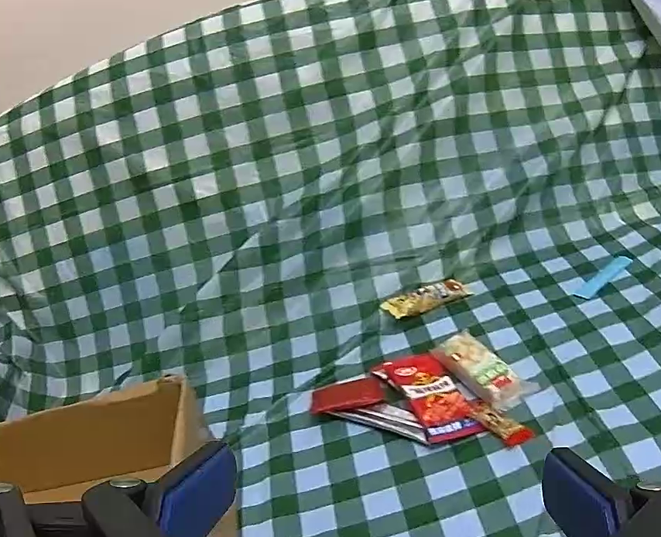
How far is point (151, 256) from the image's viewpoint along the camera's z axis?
0.807 m

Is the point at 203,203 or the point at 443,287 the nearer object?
the point at 443,287

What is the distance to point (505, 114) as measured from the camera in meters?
0.790

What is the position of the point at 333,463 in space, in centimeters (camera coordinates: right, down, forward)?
(0.1, 19.1, 55.1)

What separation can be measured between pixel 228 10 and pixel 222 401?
54.3 centimetres

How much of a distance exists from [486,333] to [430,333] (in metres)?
0.068

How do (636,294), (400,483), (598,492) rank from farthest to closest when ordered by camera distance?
(636,294)
(400,483)
(598,492)

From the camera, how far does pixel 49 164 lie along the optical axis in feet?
2.564

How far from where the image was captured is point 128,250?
31.69 inches

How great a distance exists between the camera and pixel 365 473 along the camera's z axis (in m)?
0.527

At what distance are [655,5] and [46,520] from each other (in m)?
0.969

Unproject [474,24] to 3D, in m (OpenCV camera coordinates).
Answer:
(0.201, -0.362, 0.780)

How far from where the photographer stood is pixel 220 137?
791 millimetres

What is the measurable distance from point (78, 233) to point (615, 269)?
74.6 centimetres

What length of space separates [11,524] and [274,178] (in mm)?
744

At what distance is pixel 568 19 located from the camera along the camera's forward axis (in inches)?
31.06

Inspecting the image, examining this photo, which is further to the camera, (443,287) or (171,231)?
(171,231)

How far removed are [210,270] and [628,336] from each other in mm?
552

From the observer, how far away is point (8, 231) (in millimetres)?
790

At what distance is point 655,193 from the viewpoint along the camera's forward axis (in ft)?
2.582

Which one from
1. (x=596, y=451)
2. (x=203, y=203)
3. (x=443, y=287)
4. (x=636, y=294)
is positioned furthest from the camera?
(x=203, y=203)

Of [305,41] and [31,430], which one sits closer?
[31,430]

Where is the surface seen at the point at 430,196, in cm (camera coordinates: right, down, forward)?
(13.5, -9.9, 78.1)
